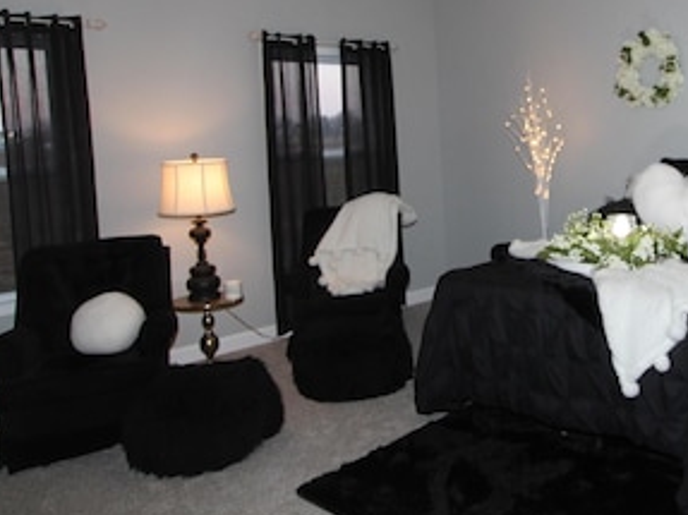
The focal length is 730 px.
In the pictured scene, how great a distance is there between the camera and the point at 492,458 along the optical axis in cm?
318

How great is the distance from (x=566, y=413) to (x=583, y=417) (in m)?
0.09

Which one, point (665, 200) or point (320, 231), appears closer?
point (665, 200)

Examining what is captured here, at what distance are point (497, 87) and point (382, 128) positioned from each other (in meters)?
1.00

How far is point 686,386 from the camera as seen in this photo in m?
2.56

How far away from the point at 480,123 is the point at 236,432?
3.61 metres

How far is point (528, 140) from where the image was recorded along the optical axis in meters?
5.60

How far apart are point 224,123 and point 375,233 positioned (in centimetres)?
145

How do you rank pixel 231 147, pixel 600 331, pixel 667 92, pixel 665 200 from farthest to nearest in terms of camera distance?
1. pixel 231 147
2. pixel 667 92
3. pixel 665 200
4. pixel 600 331

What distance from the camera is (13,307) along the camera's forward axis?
4.75m

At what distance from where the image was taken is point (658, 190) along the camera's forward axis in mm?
3645

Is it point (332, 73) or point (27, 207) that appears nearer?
point (27, 207)

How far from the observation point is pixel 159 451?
3440mm

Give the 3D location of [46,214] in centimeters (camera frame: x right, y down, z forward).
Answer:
(-165, -26, 475)

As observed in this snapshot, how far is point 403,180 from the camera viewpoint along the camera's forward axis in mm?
6280

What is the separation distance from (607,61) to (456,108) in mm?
1602

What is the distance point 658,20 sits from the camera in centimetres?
456

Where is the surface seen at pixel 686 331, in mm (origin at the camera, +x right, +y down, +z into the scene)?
(1290, 285, 2559)

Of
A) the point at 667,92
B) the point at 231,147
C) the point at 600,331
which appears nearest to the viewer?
the point at 600,331

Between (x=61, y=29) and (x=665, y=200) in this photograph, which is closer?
(x=665, y=200)

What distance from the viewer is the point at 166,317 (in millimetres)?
4074

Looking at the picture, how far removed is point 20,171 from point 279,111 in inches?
65.7

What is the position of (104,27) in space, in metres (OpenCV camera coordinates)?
(-1.40, -1.41, 4.86)
